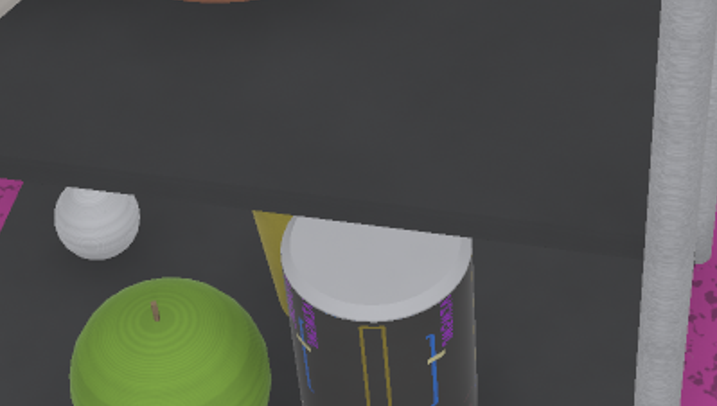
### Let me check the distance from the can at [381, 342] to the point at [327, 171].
0.18 m

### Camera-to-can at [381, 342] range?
0.71 m

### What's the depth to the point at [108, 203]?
0.84 m

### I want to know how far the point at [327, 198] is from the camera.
0.54 m

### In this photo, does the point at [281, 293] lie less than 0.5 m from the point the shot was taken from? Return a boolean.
false

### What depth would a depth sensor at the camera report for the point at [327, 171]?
0.54 m

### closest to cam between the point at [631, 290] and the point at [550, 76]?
the point at [550, 76]

